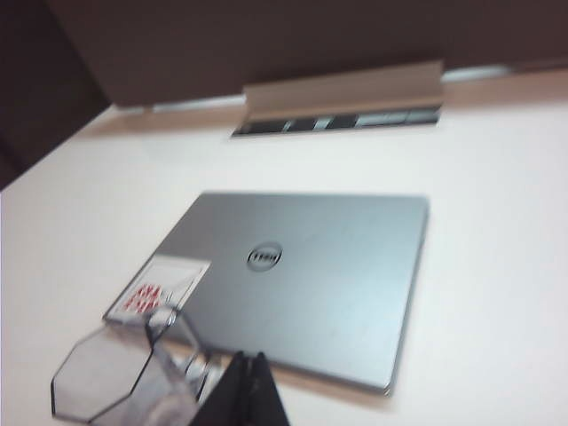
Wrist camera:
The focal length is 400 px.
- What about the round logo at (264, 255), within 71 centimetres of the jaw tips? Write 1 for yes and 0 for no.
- 1
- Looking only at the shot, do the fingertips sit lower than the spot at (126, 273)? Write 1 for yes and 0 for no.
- 1
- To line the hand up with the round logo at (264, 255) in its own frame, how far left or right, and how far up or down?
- left 2.4 centimetres, down 19.7 centimetres
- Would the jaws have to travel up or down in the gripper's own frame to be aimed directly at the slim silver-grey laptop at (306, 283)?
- down
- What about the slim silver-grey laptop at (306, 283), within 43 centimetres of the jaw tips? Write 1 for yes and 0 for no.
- 1
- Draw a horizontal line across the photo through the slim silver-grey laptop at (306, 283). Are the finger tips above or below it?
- below
